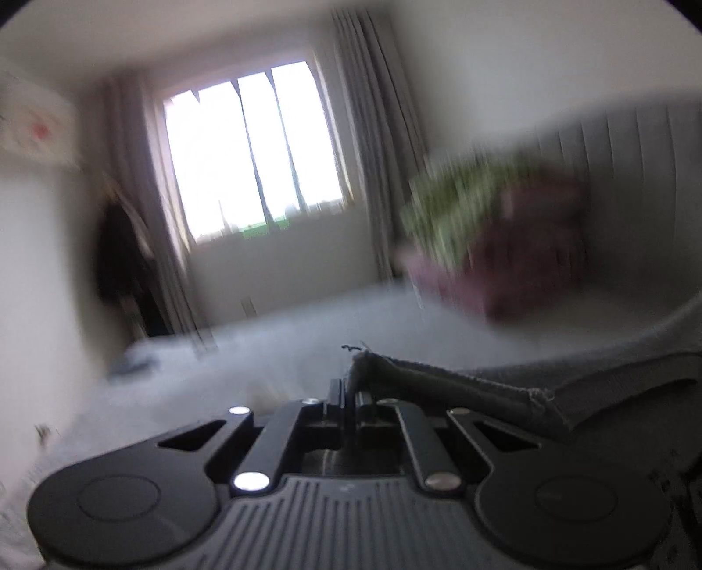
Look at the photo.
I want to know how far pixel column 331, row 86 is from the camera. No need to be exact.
2.1 meters
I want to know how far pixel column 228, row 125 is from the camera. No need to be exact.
2.1 meters
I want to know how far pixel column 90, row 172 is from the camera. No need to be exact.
1.7 meters
